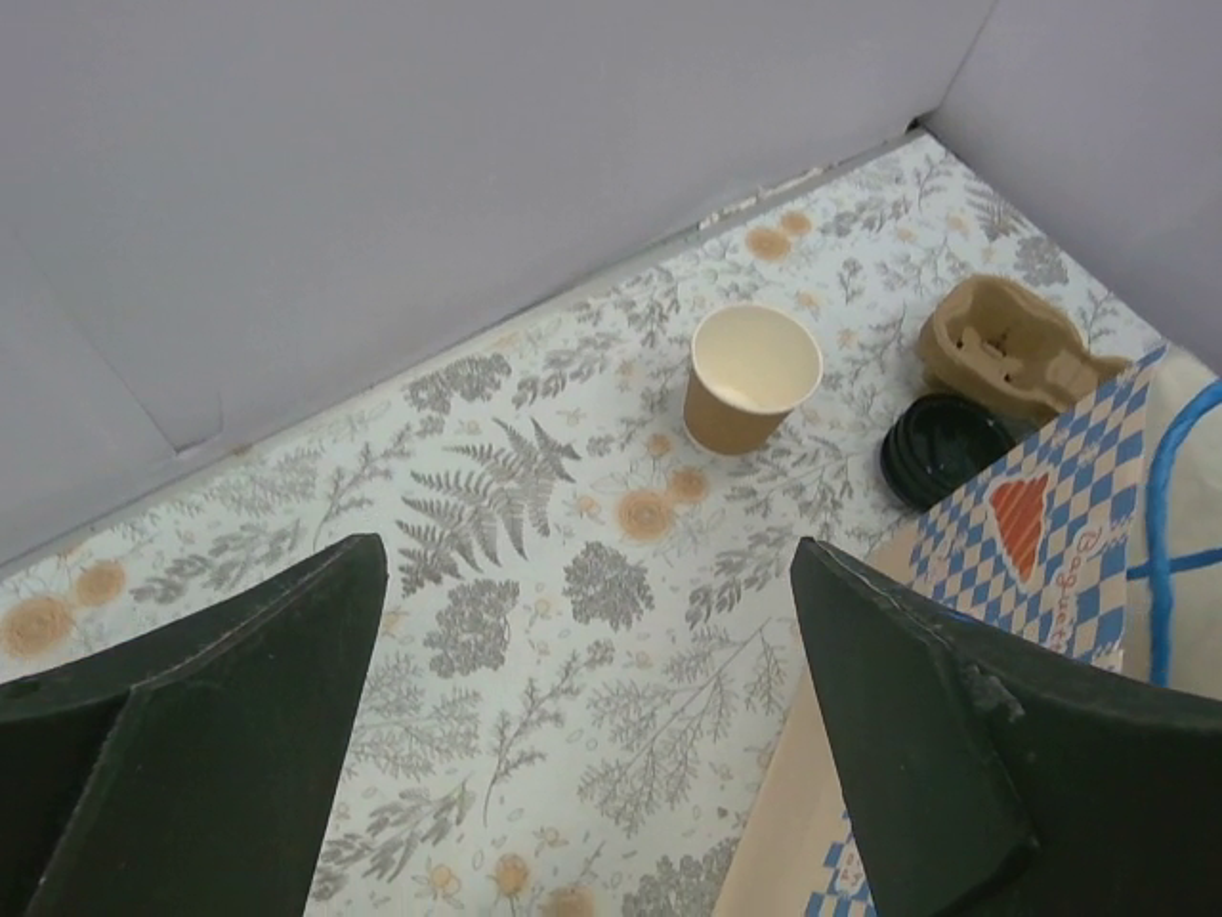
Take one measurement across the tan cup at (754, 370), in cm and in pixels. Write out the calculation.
Actual size ≈ 10.0 cm
Edges: (745, 450), (763, 306)
Size in pixels = √((763 - 745)² + (450 - 306)²) = 145 px
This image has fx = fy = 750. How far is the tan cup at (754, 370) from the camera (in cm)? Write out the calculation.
Depth = focal length × actual size / size in pixels = 750 × 10.0 / 145 = 51.7 cm
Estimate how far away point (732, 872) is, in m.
0.43
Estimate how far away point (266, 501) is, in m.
0.50
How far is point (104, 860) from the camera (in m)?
0.07
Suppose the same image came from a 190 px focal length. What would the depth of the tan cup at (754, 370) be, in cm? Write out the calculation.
Depth = focal length × actual size / size in pixels = 190 × 10.0 / 145 = 13.1 cm
